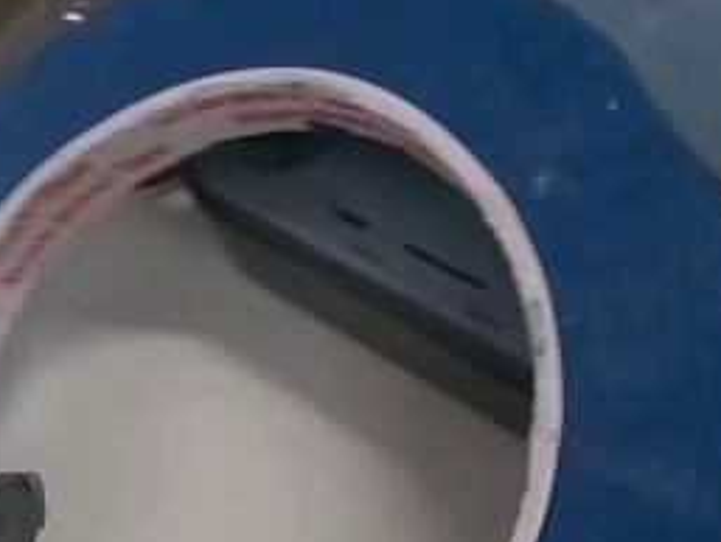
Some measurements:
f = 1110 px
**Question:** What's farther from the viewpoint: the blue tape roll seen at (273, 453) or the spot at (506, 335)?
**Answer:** blue tape roll seen at (273, 453)

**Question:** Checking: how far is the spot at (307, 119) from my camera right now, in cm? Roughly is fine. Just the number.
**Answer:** 13

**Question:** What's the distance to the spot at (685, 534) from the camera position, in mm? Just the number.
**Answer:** 94

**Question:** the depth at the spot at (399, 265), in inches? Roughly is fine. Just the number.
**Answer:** 5

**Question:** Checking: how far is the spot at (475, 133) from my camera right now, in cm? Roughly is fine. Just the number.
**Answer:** 12

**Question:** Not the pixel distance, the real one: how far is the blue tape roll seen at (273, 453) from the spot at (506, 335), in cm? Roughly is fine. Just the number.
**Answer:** 4

